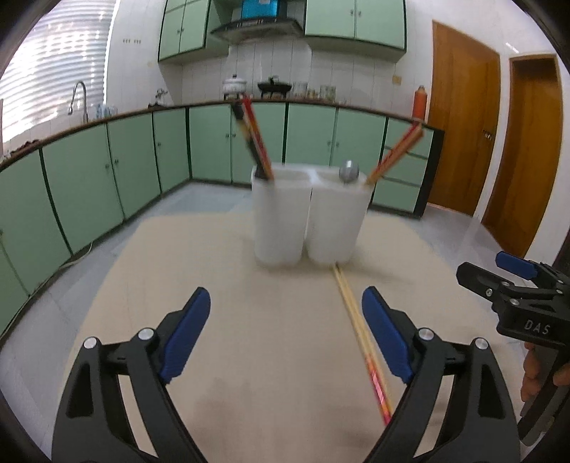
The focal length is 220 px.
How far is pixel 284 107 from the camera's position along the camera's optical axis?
57.02 inches

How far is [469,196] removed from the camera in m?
1.78

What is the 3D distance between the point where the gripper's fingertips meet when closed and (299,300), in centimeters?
13.4

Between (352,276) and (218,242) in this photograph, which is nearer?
(352,276)

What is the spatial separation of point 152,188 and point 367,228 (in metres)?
1.66

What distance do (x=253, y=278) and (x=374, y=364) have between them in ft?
0.60

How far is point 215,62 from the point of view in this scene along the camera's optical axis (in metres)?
1.79

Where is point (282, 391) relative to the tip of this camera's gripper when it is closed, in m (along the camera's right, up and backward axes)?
(-0.003, -0.106, -0.028)

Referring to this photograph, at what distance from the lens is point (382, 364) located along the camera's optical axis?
180 millimetres

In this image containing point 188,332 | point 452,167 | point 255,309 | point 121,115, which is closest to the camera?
point 188,332

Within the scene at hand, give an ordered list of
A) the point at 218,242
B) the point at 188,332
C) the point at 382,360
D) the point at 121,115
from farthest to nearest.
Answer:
the point at 121,115 → the point at 218,242 → the point at 382,360 → the point at 188,332

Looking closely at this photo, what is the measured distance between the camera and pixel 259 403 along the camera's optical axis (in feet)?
0.48

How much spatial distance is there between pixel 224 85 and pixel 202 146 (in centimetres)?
62.0

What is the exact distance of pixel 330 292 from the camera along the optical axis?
0.881 ft

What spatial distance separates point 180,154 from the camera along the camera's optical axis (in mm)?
1743

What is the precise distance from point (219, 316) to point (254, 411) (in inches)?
4.54

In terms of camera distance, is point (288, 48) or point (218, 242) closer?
point (218, 242)

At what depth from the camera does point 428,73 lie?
1319mm

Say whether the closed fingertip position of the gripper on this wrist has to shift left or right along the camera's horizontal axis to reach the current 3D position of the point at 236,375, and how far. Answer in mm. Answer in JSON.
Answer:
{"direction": "left", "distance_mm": 46}

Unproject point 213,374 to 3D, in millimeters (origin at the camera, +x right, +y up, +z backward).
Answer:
(-68, -132, -166)

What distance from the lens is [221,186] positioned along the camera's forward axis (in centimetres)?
195.0

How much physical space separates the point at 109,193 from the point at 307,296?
1.46m

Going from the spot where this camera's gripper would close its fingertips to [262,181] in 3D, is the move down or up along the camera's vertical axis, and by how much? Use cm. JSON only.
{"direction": "up", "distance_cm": 9.2}

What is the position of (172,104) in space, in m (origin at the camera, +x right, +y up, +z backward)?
(-1.327, 1.505, -1.965)

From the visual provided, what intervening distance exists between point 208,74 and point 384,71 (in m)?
1.86

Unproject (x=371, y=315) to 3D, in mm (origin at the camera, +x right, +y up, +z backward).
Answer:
(42, -41, -97)

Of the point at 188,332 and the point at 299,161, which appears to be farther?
the point at 299,161
